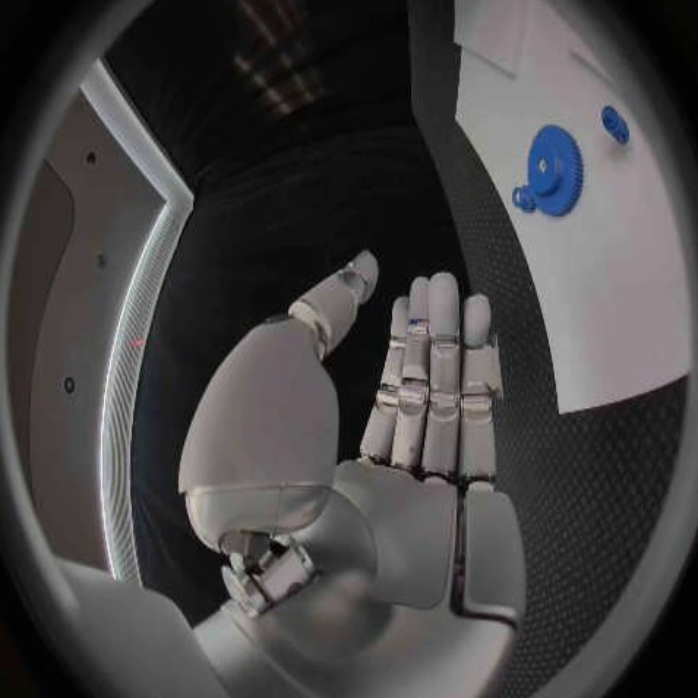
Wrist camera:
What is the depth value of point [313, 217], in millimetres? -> Measured from the camera, point [313, 217] is 788mm away.
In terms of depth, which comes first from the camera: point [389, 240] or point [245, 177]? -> Comparing how far point [389, 240] and point [245, 177] are from the camera, the nearer is point [389, 240].
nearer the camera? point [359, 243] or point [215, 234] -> Between point [359, 243] and point [215, 234], the lens is nearest to point [359, 243].
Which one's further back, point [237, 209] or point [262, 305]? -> Comparing how far point [237, 209] and point [262, 305] are from the camera, the farther is point [237, 209].
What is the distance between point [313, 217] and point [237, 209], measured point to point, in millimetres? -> Taking depth into account, point [313, 217] and point [237, 209] are 534mm apart.
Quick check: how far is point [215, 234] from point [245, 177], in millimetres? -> The segment joining point [215, 234] and point [245, 177] has a length of 380mm.
